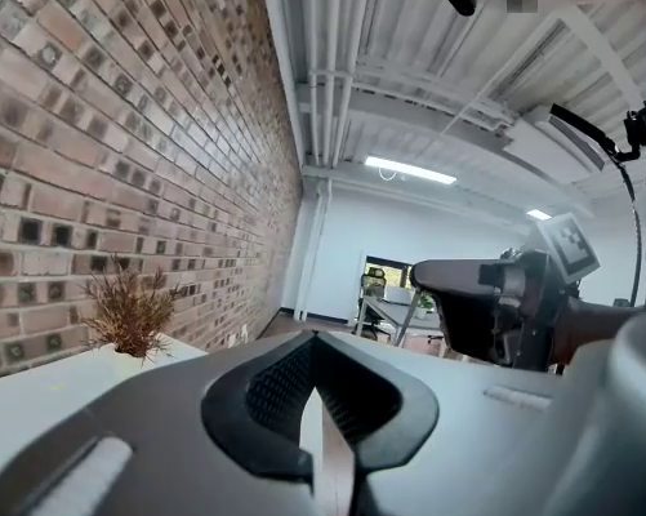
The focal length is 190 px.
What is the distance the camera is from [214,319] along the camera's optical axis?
1014 millimetres

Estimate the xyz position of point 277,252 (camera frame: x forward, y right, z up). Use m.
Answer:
(2.336, -0.550, 0.068)

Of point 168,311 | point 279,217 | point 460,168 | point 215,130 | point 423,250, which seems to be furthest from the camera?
point 423,250

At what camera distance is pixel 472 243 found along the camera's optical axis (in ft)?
11.71

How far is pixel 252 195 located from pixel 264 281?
42.22 inches

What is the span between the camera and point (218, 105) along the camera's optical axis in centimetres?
58.5

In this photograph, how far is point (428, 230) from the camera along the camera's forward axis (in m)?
3.51

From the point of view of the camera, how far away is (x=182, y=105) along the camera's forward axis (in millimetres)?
416

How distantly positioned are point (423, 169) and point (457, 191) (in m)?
1.58

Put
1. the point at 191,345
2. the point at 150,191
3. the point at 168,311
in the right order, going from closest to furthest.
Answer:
the point at 168,311 → the point at 150,191 → the point at 191,345

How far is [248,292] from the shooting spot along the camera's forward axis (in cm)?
152.1

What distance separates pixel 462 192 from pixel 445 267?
3988 mm

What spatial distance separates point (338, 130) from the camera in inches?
74.70

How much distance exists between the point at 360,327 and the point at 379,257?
1.37 m

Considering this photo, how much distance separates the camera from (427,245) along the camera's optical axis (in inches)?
138.33

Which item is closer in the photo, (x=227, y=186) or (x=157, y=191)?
(x=157, y=191)

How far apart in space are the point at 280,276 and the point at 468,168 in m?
3.50

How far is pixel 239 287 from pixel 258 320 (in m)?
0.84

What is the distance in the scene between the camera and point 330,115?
163.9 cm

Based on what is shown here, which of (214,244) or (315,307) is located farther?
(315,307)

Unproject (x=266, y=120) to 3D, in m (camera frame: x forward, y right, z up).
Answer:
(1.084, -0.374, 0.916)

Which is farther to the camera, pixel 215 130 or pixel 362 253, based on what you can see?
pixel 362 253

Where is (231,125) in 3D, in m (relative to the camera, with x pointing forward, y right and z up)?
(0.729, -0.424, 0.611)
